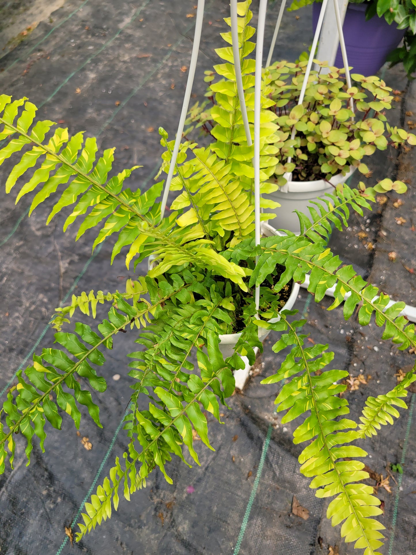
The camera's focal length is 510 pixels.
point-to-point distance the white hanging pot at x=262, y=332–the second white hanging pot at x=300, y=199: 9.9 inches
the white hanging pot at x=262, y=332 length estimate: 8.0 inches
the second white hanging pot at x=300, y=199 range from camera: 30.3 inches
